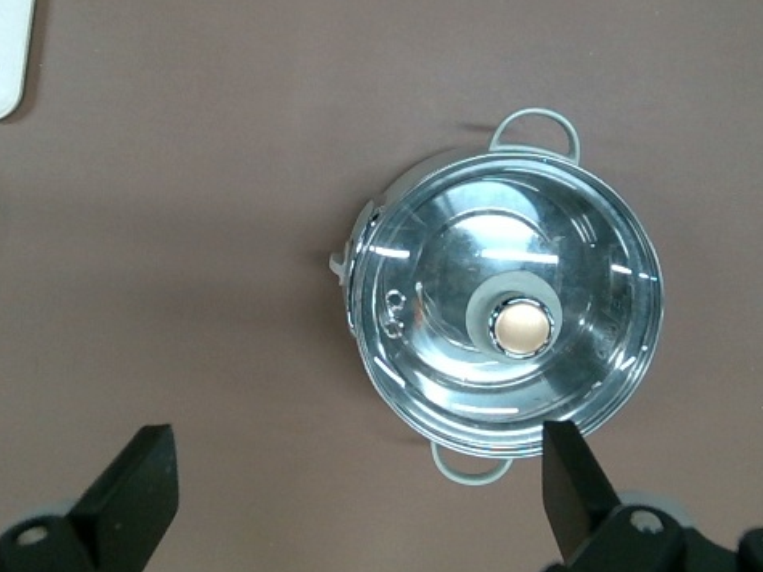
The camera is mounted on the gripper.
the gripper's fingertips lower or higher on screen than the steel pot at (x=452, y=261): lower
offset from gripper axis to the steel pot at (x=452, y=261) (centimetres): right by 6.1 and down by 3.5
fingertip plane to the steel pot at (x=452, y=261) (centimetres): 39.3
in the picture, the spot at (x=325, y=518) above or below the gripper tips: below
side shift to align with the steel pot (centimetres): right by 6.1
